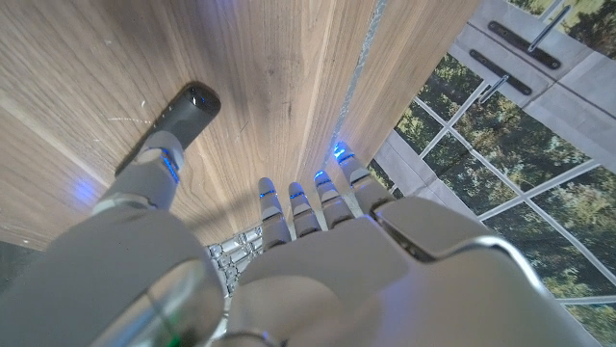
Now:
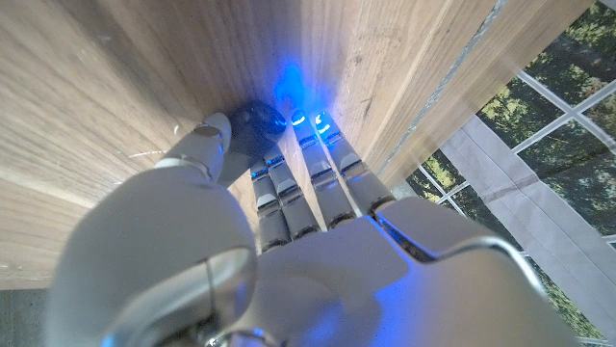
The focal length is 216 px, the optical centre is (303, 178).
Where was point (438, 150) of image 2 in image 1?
[373, 160]
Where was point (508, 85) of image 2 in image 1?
[410, 107]
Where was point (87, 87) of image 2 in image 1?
[91, 67]
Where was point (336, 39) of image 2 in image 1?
[251, 57]
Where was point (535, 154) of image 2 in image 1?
[432, 158]
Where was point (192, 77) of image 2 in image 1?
[156, 69]
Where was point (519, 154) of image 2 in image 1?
[423, 159]
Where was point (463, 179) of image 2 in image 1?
[392, 183]
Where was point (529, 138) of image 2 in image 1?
[427, 146]
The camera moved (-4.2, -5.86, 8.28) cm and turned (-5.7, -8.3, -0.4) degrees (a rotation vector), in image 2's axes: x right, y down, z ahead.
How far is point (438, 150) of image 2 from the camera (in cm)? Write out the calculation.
Same point in image 1: (373, 160)
Lens distortion: small
Corrected for the turn = (373, 160) rotated by (5.7, 8.3, 0.4) degrees = (411, 137)
Disparity in x = 411 − 438 = -27 px
Pixels from centre = 411 − 303 = 108 px
Depth = (focal length × move right − pixels from centre × move ahead) / disparity = (216 × (-4.2) − 108 × 8.28) / (-27) = (-907.2 − 894.24) / (-27) = -1801.44 / (-27) = 66.7 cm
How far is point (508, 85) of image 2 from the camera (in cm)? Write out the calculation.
Same point in image 1: (410, 107)
Lens distortion: small, but non-square pixels can throw off triangulation
Estimated depth ≈ 44.2 cm
